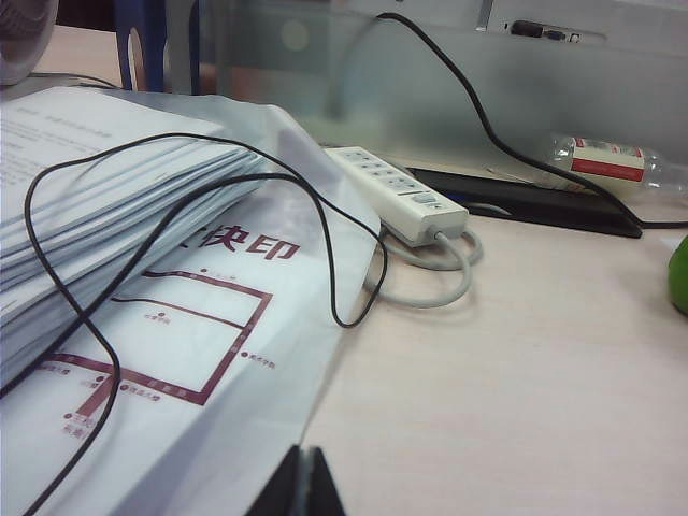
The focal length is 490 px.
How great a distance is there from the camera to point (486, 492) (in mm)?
252

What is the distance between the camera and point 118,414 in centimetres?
23.9

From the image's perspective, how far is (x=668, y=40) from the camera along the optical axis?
664 millimetres

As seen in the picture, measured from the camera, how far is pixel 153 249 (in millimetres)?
325

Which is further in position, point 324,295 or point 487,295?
point 487,295

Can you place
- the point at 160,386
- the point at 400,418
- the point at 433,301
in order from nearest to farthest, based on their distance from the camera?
1. the point at 160,386
2. the point at 400,418
3. the point at 433,301

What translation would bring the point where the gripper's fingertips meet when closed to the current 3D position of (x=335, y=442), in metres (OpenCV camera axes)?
(0.000, 0.063, 0.174)

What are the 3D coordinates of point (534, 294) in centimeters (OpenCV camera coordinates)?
(15.3, 2.9, 41.4)

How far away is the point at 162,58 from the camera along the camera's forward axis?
49.7cm

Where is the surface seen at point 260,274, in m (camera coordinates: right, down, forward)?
(-0.065, 0.011, 0.343)

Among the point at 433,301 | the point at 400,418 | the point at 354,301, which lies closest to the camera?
the point at 400,418

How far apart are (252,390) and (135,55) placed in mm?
410

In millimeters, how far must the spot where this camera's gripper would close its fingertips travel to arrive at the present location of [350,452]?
182

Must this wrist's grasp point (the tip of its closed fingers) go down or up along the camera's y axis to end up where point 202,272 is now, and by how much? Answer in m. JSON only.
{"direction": "up", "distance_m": 0.029}

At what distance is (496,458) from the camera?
0.889ft

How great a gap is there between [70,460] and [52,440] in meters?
0.01

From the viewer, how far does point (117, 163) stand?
34.8cm

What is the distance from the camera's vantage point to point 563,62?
1.903 feet

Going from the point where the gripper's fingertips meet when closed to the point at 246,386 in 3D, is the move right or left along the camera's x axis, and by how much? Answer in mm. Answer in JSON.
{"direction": "left", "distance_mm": 49}

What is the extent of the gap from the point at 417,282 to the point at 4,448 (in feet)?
0.96

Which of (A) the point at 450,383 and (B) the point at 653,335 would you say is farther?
(B) the point at 653,335

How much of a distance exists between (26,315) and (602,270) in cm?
45.2

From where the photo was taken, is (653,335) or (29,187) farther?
(653,335)

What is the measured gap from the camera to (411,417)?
0.29 metres

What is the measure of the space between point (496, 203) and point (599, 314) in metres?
0.19

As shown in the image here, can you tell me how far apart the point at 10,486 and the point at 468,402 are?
0.779 ft

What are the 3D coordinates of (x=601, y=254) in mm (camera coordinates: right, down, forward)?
(245, -5, 484)
